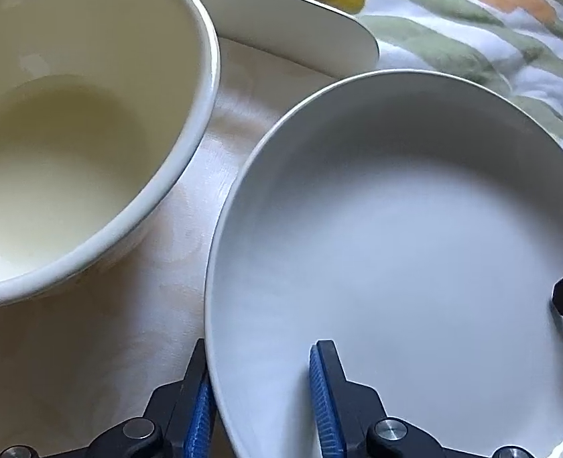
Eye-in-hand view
Give the pixel coordinates of a cream bowl. Answer n/a if you can't see it.

(27,132)

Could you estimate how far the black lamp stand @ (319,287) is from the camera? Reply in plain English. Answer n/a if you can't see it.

n/a

Can the camera see the big white plate right now? True or false?

True.

